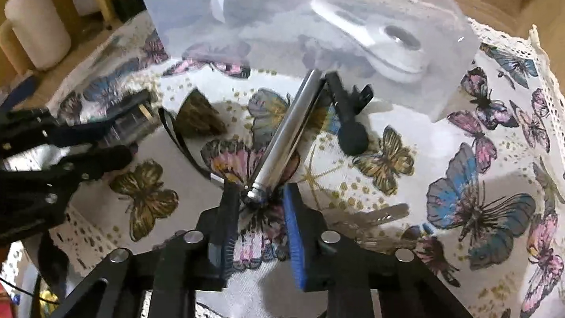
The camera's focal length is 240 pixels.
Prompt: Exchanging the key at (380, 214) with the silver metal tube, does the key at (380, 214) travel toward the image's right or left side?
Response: left

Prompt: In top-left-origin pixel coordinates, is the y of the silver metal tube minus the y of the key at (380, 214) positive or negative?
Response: negative

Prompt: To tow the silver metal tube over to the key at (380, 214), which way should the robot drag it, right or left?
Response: right

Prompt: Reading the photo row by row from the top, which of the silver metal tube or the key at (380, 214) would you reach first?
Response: the silver metal tube

